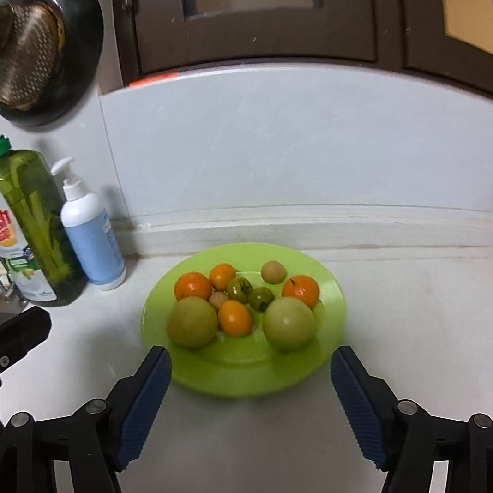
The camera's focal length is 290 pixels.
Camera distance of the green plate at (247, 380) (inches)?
Estimated at 9.3in.
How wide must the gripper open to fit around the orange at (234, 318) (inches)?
Something like 1.3in.
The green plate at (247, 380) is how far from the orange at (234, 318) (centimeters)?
The distance is about 6.2cm.
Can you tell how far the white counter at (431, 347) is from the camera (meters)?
0.255m from the camera.
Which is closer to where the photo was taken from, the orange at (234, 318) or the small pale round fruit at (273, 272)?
That's the orange.
